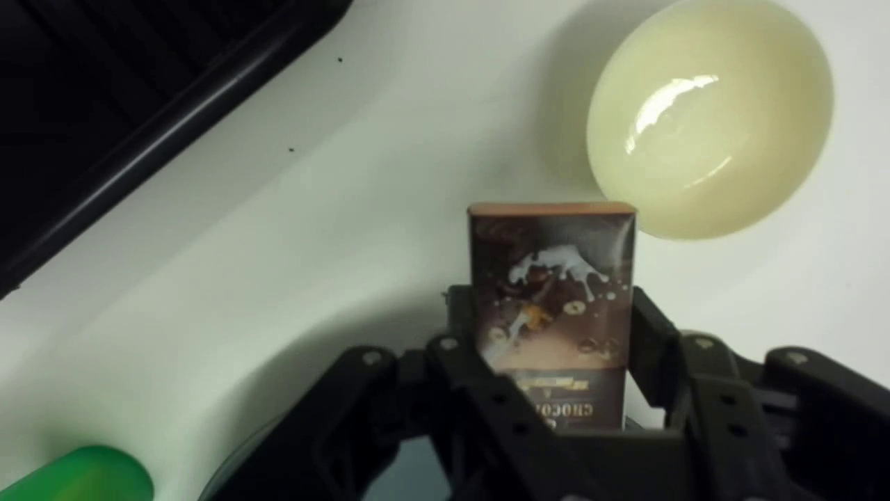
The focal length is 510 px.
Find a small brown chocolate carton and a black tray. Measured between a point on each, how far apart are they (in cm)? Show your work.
Small brown chocolate carton: at (555, 299), depth ≈ 14.7 cm
Black tray: at (159, 124), depth ≈ 17.8 cm
Gap in the image plane ≈ 14.4 cm
Depth gap = 17.8 − 14.7 = 3.1 cm
Distance = √(gap in the image plane² + depth gap²) = √(14.4² + 3.1²) = 14.7 cm
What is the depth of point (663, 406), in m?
0.134
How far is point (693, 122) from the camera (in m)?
0.194
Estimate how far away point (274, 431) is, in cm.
9.5
